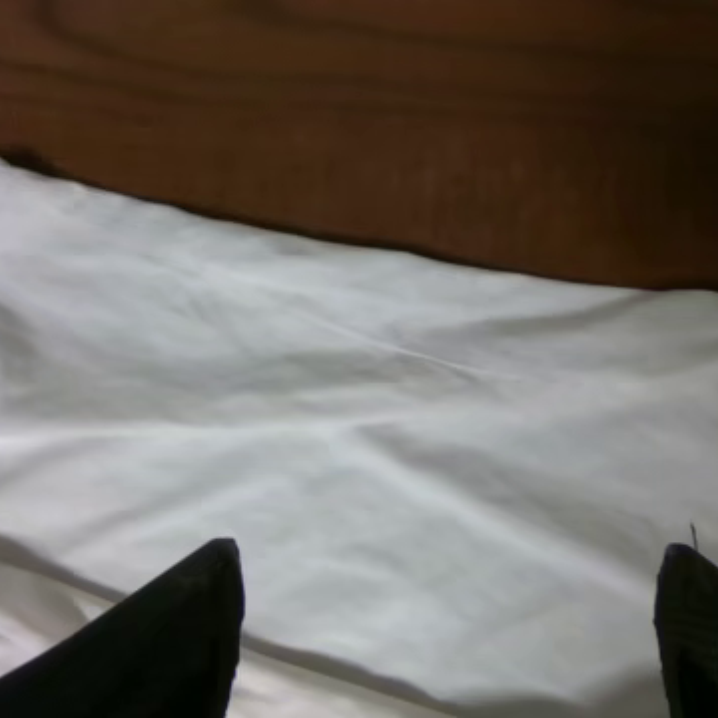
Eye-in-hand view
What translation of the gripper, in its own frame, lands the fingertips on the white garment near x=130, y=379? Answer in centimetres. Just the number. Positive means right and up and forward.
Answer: -13.9, -5.4, 17.6
